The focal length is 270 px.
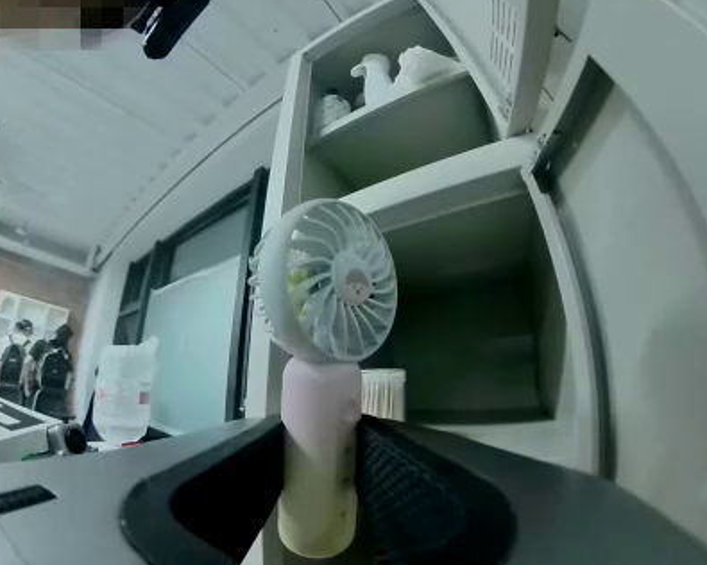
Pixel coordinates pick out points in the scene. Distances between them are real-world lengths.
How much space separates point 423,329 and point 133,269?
374.1 centimetres

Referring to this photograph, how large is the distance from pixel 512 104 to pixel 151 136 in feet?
7.944

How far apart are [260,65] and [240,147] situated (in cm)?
53.2

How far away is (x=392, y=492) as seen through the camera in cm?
7.3

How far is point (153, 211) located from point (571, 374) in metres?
2.845

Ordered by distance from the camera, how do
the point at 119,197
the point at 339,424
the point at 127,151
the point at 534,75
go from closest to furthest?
the point at 339,424
the point at 534,75
the point at 127,151
the point at 119,197

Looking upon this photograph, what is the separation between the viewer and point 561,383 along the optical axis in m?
0.259

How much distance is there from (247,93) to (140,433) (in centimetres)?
200.9

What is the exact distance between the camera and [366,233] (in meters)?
0.104

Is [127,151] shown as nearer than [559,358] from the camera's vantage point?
No

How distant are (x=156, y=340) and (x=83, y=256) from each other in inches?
139.68

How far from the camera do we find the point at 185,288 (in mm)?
1946

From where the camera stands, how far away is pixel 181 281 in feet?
6.619

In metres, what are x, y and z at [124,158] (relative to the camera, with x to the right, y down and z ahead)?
(-1.933, -1.075, 1.711)

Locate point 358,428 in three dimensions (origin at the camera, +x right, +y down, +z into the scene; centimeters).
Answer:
(0.3, 5.7, 9.8)

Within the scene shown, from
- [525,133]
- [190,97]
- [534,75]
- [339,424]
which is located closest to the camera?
[339,424]

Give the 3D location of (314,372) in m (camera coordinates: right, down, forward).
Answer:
(-0.014, 0.033, 0.094)

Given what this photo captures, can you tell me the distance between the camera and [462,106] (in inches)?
13.79

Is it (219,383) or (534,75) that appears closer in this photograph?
(534,75)

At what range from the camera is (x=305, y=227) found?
93 mm

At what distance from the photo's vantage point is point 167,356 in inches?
71.55

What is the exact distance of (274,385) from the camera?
0.243m

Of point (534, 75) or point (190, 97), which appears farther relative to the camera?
point (190, 97)
